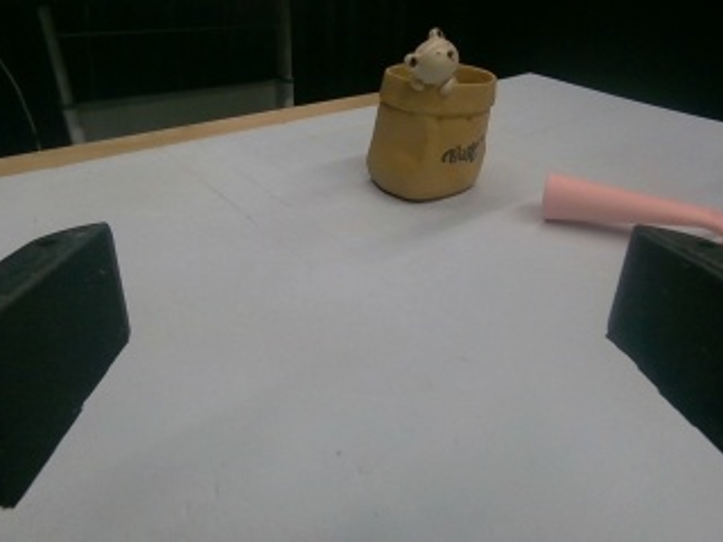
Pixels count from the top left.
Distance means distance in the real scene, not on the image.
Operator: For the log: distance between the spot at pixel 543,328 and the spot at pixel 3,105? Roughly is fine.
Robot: 5 ft
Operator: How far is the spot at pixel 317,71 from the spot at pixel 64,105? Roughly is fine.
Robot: 3 ft
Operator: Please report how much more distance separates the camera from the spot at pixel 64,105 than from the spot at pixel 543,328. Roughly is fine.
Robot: 4 ft
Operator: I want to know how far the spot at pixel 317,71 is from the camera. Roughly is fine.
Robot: 7 ft
